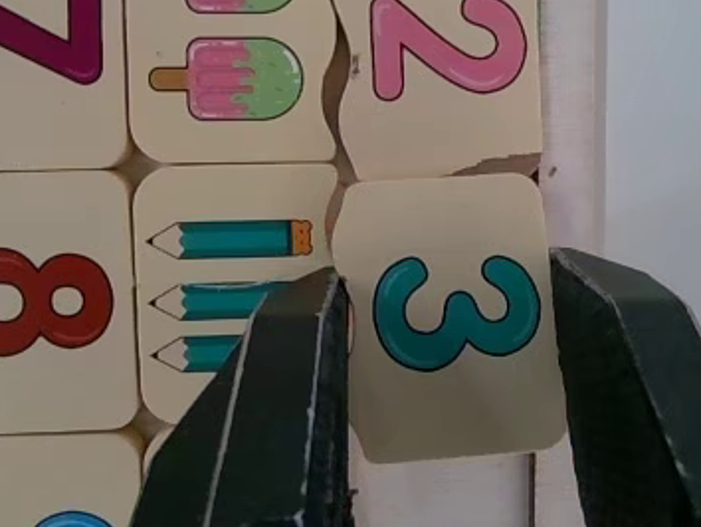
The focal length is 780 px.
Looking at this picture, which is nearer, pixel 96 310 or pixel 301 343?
pixel 301 343

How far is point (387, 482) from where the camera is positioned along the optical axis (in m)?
0.112

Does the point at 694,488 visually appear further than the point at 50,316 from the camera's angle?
No

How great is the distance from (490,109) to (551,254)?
0.022 m

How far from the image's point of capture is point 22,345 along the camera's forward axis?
106mm

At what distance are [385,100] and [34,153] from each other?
0.155ft

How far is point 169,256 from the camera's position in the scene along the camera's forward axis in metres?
0.106

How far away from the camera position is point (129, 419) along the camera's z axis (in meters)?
0.108

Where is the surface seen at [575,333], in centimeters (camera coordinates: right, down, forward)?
(2.6, 0.8, 9.0)

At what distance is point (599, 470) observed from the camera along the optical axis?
0.269 ft

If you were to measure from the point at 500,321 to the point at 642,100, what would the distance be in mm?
40

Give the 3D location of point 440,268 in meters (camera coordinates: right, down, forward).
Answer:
(0.011, 0.001, 0.098)

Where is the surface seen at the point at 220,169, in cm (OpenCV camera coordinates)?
(-1.7, -1.3, 10.4)

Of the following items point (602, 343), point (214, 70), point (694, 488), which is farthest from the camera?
point (214, 70)

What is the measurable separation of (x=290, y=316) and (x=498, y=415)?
0.103 ft

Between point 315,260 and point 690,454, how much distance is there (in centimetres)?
5.7

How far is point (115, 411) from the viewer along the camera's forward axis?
0.354ft

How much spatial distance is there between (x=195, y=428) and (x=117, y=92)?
53 mm

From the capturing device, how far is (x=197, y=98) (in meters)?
0.103

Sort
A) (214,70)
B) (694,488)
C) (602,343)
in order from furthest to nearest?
(214,70), (602,343), (694,488)

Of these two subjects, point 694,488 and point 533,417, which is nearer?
point 694,488

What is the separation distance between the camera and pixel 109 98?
0.103m

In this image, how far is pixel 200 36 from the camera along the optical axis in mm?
102
